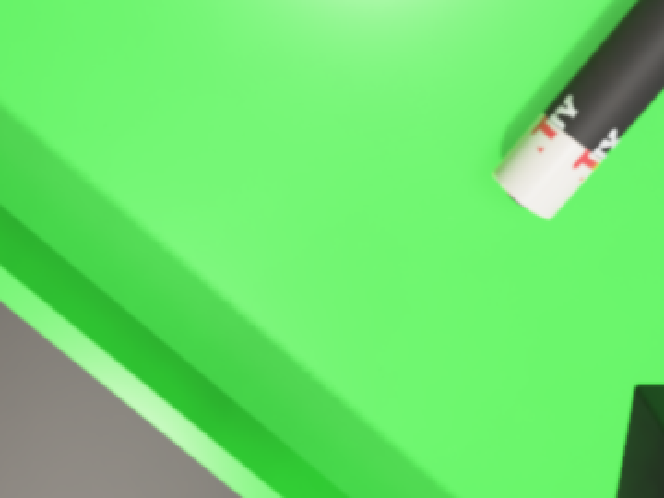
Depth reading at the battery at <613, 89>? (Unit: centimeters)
17.7 cm.
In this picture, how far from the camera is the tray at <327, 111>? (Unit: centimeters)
19.3 cm.
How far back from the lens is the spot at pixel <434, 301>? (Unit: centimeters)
21.0 cm.
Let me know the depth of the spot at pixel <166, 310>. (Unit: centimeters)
21.0 cm.
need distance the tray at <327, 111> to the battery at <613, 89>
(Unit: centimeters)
5.4 cm.
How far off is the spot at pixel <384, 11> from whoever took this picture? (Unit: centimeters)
18.5 cm.
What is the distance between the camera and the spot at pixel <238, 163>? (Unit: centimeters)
19.7 cm.
